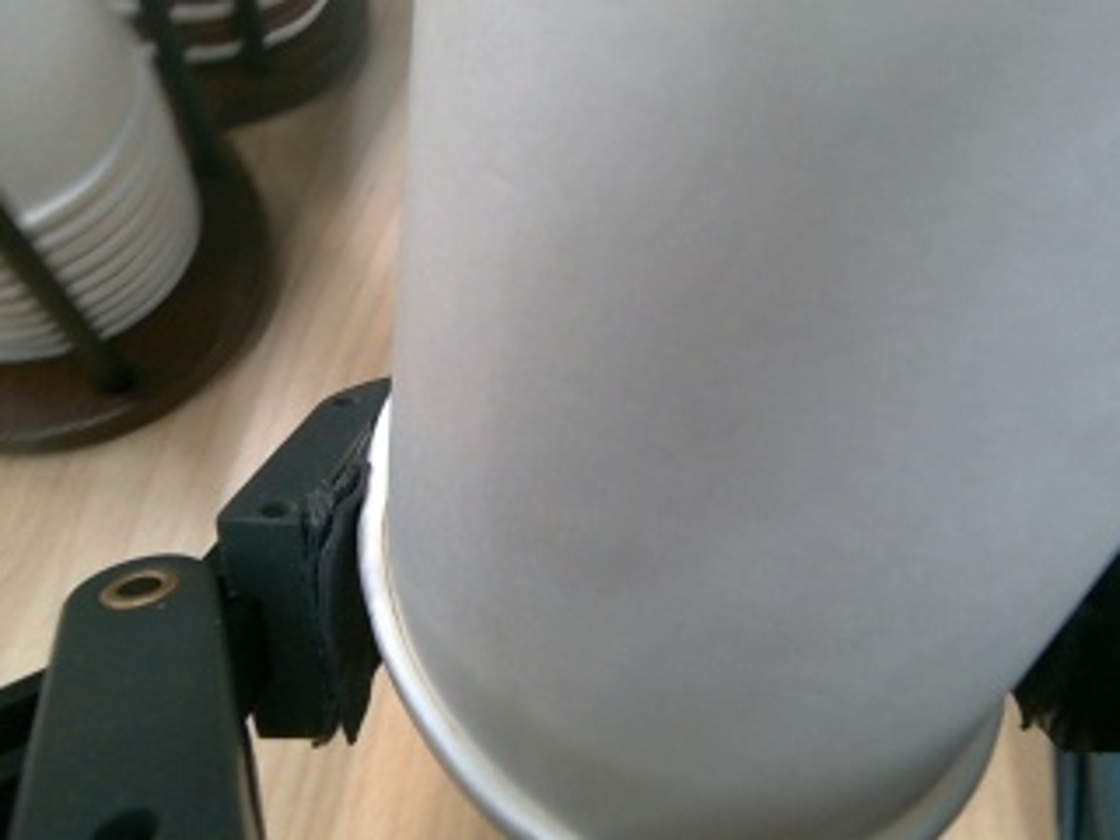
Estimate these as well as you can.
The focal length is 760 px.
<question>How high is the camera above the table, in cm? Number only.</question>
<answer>19.2</answer>
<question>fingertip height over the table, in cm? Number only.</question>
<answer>9.2</answer>
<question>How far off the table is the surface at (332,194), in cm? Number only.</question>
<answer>0.0</answer>
